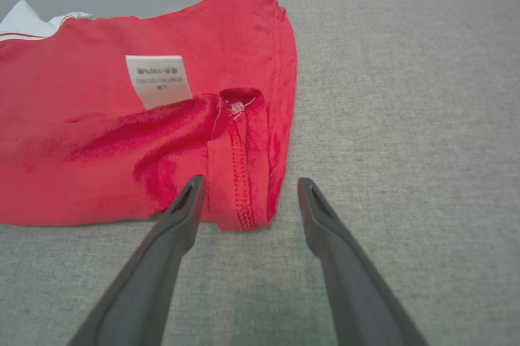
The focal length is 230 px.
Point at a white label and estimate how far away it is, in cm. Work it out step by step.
Pixel: (157, 73)
Edge pixels: (132, 83), (184, 70)
Span in the image = √((184 − 132)² + (83 − 70)²) = 54 px
Real span ≈ 2.6 cm
Depth = focal length × real span / span in the image = 230 × 2.6 / 54 = 11.1 cm
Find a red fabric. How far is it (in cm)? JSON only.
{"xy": [80, 157], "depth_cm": 15.1}
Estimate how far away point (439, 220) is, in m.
0.11
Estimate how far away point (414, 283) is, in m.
0.10
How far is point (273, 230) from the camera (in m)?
0.12
